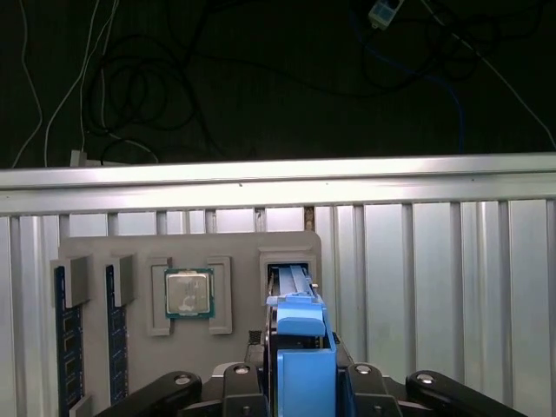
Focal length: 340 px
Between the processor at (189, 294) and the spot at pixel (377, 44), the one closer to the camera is the processor at (189, 294).
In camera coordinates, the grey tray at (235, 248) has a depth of 10.7 inches.
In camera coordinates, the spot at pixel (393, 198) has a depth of 11.0 inches.
